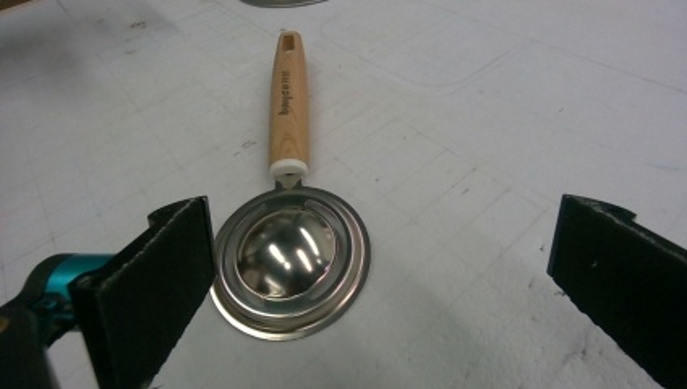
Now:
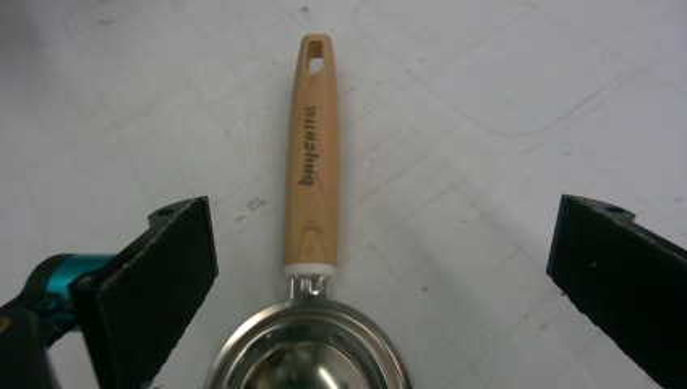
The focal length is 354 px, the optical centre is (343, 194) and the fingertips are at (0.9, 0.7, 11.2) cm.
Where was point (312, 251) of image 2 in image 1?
[289, 152]
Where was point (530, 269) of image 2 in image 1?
[455, 159]
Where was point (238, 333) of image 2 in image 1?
[233, 212]
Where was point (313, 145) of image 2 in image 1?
[288, 91]
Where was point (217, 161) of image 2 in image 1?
[218, 122]
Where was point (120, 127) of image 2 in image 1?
[143, 111]
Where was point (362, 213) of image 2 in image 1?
[328, 141]
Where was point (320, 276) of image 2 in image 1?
[296, 175]
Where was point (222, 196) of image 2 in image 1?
[223, 142]
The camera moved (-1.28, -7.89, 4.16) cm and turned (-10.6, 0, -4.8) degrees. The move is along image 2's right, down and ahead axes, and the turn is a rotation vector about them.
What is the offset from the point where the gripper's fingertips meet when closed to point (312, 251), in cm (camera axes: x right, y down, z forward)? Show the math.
Match in image 1: (289, 152)
Lens distortion: small
With the camera's turn undone = (289, 152) rotated by (10.6, 0, 4.8) degrees = (293, 79)
Disparity in y = 79 - 251 = -172 px
Pixels from centre = 79 - 194 = -115 px
Depth = (focal length * move down - pixels from centre * move ahead) / disparity = (354 * (-7.89) - (-115) * 4.16) / (-172) = (-2793.06 - (-478.4)) / (-172) = -2314.66 / (-172) = 13.5 cm
Right of the camera = (x - centre x) * depth / focal length = (312 - 343) * 13.5 / 354 = -1.2 cm
Down from the camera = (y - centre y) * depth / focal length = (251 - 194) * 13.5 / 354 = 2.2 cm
Offset = (right, down, depth) - fingertips = (-1.2, 2.2, 13.5) - (0.9, 0.7, 11.2) = (-2.1, 1.5, 2.3) cm
Would closing now pinch that exact spot? no
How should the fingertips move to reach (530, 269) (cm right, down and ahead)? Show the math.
Match in image 1: (455, 159)
Lens distortion: small
With the camera's turn undone = (455, 159) rotated by (10.6, 0, 4.8) degrees = (464, 101)
Disparity in y = 101 - 269 = -168 px
Pixels from centre = 101 - 194 = -93 px
Depth = (focal length * move down - pixels from centre * move ahead) / disparity = (354 * (-7.89) - (-93) * 4.16) / (-168) = (-2793.06 - (-386.88)) / (-168) = -2406.18 / (-168) = 14.3 cm
Right of the camera: about 7.7 cm
Down from the camera: about 3.1 cm
Offset = (right, down, depth) - fingertips = (7.7, 3.1, 14.3) - (0.9, 0.7, 11.2) = (6.8, 2.4, 3.1) cm
Would closing now pinch that exact spot? no
